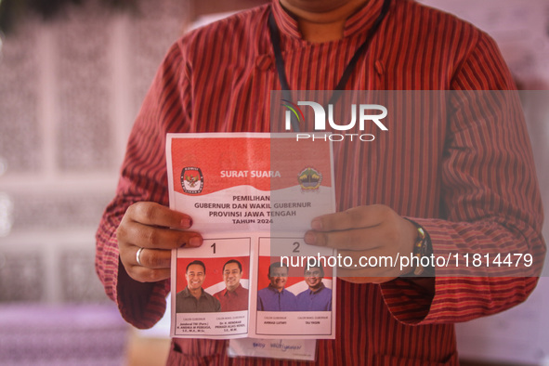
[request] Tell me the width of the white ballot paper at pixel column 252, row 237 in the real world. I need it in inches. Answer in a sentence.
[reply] Side to side, the width of the white ballot paper at pixel column 252, row 237 is about 7.0 in.
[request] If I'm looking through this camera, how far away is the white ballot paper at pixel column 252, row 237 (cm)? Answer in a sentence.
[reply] The camera is separated from the white ballot paper at pixel column 252, row 237 by 66.7 cm.
